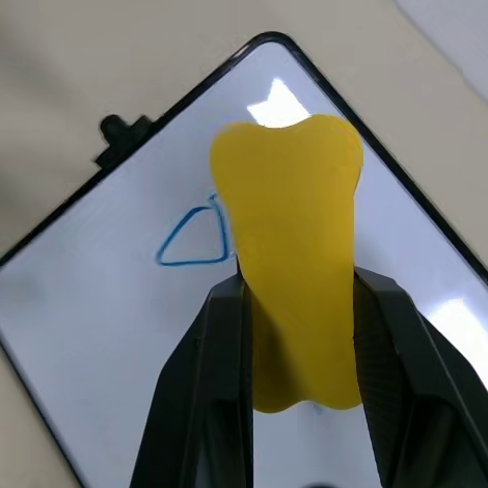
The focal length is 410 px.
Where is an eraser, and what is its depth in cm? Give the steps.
Position in the image: (290, 280)
Edge pixels: (285, 127), (297, 401)
Apparent size = sqrt((297 - 285)**2 + (401 - 127)**2) = 274 px
Real size ~ 6.4 cm
Depth = focal length * real size / apparent size = 410 * 6.4 / 274 = 9.6 cm
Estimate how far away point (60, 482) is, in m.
0.197
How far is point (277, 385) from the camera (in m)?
0.094
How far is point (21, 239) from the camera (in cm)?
20.9
